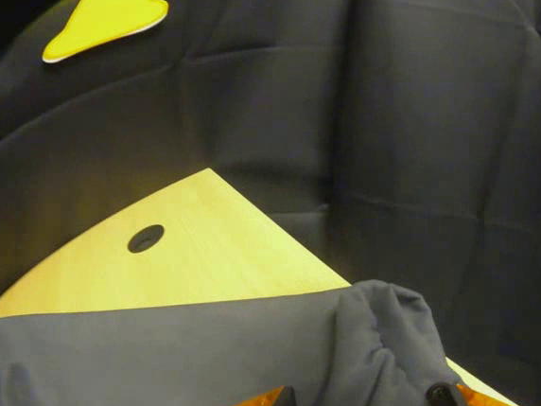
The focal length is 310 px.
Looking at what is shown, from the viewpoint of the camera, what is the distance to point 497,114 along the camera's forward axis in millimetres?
308

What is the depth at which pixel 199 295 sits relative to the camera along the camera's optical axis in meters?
0.256

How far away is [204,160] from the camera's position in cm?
50.7

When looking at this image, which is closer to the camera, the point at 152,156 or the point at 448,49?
the point at 448,49

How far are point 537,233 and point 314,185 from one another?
0.371m

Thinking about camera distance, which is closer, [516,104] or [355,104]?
[516,104]

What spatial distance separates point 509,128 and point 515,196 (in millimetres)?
109

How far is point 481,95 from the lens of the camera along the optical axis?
318 mm

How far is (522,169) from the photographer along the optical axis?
0.295 metres

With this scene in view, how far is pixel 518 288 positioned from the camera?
31.5 centimetres

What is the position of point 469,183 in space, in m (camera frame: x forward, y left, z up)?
(0.358, -0.271, 0.044)

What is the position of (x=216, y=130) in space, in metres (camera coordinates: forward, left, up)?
(0.486, 0.095, 0.137)

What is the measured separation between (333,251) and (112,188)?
41.1 centimetres

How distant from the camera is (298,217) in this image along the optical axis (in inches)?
21.75

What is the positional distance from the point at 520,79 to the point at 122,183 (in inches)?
22.83

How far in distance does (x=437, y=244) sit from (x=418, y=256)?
0.041 metres

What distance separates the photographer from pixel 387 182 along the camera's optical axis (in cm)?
44.1

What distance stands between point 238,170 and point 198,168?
71 mm

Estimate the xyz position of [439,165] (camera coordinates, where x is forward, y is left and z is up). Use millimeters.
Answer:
(382, -233, 71)

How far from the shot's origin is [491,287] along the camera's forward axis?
350mm

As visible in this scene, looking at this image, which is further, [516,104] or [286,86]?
[286,86]
